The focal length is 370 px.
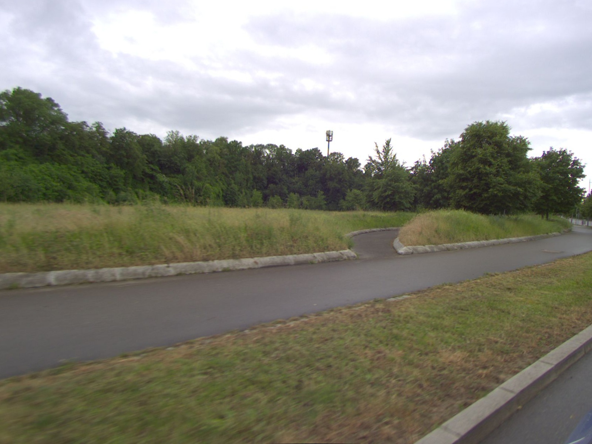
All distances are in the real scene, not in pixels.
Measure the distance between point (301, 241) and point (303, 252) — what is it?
0.54 meters

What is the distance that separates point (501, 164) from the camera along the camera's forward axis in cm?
2465

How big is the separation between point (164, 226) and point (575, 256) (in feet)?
45.4

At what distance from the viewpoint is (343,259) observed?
10.5 metres

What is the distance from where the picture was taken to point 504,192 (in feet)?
77.3

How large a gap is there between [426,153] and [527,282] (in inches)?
1566

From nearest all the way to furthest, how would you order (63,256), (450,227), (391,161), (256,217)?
(63,256)
(256,217)
(450,227)
(391,161)

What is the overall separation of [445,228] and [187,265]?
11.5m

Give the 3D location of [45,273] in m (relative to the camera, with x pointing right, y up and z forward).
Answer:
(-4.41, -0.87, 6.74)

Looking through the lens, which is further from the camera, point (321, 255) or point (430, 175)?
point (430, 175)

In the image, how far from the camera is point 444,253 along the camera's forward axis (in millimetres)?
12578

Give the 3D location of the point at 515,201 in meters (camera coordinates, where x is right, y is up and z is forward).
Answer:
(14.91, 1.33, 24.13)

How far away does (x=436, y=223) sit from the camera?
51.5 feet

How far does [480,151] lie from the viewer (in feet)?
82.6

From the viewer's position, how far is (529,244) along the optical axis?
56.6ft

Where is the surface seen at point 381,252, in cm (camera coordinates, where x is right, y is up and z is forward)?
(299, -101, 1270)

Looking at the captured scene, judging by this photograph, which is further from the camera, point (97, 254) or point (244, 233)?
point (244, 233)

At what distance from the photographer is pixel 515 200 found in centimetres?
2421

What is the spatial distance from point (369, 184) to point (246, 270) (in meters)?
40.8

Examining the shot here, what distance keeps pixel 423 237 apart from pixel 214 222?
328 inches

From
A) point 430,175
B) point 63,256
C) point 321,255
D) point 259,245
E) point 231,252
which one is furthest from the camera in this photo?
point 430,175

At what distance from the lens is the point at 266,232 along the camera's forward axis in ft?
32.8

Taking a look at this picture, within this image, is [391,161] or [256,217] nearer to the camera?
[256,217]
